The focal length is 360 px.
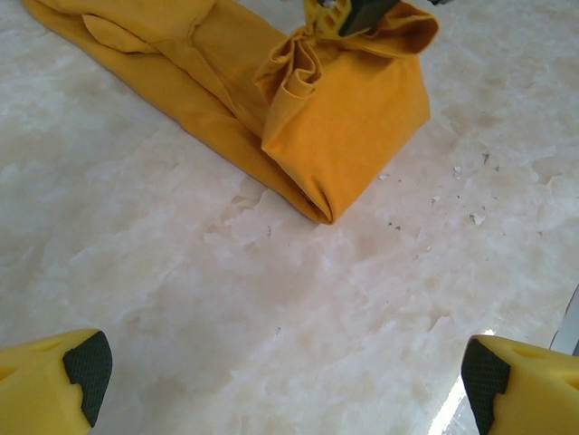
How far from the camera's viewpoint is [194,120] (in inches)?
13.65

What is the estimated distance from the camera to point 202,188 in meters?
0.325

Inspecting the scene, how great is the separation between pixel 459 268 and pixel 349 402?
0.149m

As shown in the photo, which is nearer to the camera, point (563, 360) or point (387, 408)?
point (563, 360)

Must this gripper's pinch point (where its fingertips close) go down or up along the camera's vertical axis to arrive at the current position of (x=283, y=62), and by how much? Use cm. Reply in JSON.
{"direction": "up", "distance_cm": 14.2}

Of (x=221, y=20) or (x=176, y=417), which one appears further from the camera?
(x=221, y=20)

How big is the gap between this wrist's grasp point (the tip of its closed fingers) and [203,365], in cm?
18.9

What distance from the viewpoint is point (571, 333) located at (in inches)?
11.40

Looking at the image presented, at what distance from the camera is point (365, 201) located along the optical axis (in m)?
0.333

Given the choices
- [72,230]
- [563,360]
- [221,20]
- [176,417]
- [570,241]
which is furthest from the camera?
[221,20]

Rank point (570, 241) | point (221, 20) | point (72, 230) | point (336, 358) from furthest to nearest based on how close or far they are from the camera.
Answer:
1. point (221, 20)
2. point (570, 241)
3. point (72, 230)
4. point (336, 358)

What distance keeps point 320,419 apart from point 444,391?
0.315ft

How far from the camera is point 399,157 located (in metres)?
0.361

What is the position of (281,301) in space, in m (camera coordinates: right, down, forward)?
(-0.001, 0.064, 0.284)

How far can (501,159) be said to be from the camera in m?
0.371

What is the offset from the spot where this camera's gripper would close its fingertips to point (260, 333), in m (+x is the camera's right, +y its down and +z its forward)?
(-0.019, 0.052, 0.178)

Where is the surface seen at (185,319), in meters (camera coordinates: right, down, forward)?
(-0.075, 0.076, 0.272)

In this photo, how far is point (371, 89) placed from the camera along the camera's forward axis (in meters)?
0.294

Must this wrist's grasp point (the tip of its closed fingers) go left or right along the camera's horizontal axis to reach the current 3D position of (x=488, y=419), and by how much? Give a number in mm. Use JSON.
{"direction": "right", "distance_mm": 48}

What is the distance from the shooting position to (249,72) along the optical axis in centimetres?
37.7

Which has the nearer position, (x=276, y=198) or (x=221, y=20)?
(x=276, y=198)

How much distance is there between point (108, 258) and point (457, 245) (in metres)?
0.302

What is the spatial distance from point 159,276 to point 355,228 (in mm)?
172

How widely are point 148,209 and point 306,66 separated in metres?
0.178

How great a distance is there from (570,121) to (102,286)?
51.7cm

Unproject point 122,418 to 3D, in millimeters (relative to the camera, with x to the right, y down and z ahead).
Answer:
(-109, 134, 239)

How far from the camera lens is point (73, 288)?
0.902ft
